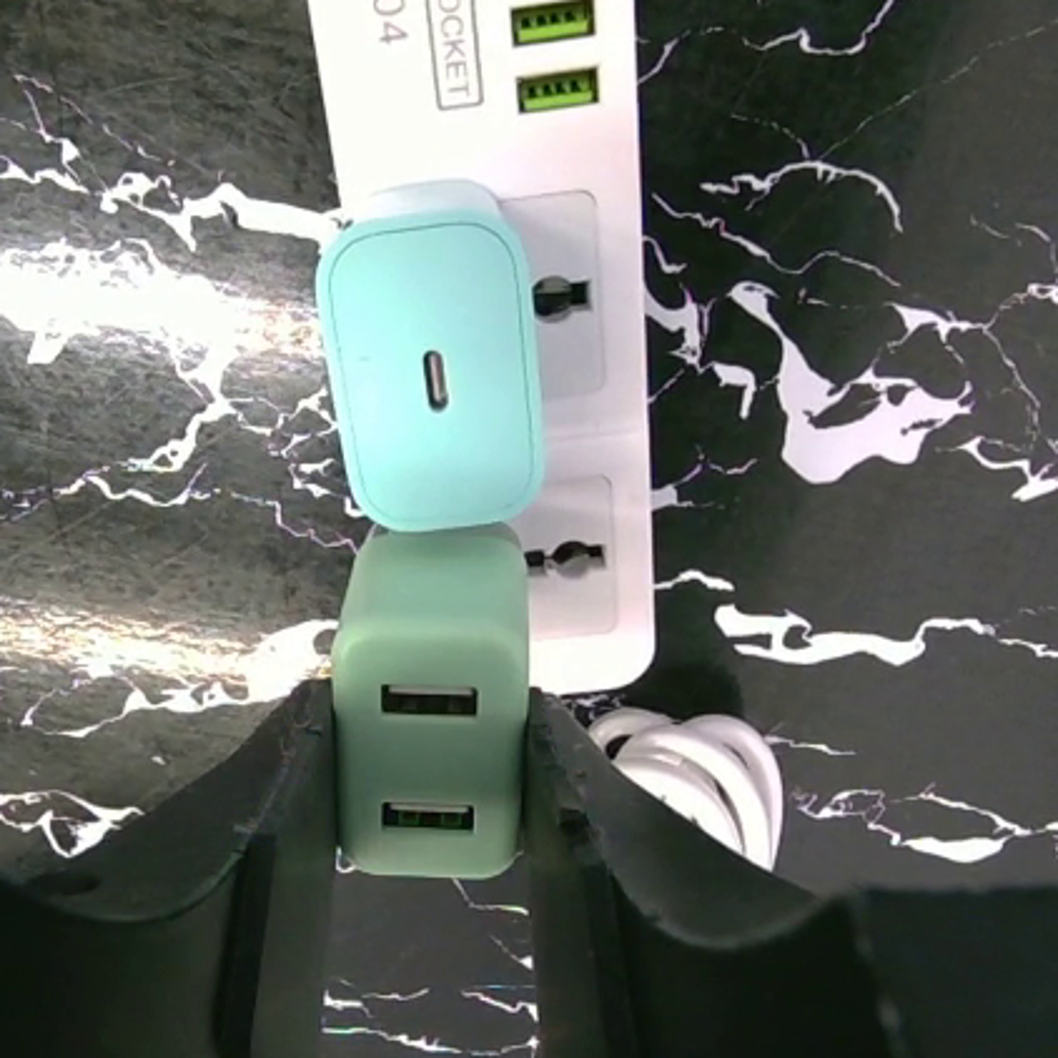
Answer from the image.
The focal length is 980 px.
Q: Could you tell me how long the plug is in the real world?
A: 4.9 centimeters.
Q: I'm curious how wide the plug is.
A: 2.5 centimeters.
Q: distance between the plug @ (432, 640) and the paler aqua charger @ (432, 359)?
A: 3.7 centimeters.
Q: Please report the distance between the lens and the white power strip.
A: 17.7 centimeters.
